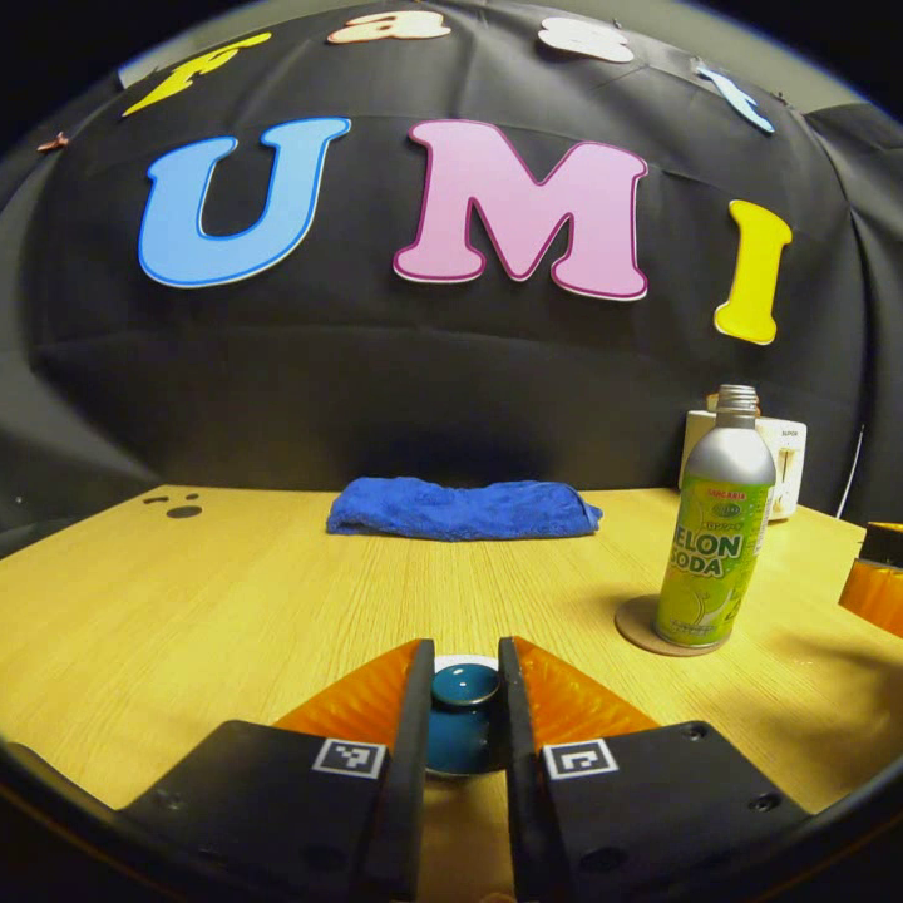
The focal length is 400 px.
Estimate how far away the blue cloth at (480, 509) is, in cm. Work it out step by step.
Actual size ≈ 31.2 cm
Opposite edges: (333, 507), (601, 512)
Size in the image = sqrt((601 - 333)^2 + (512 - 507)^2) = 268 px
Distance = focal length * actual size / size in the image = 400 * 31.2 / 268 = 46.6 cm
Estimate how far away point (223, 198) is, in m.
0.366
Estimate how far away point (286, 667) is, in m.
0.197
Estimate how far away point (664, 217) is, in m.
0.433
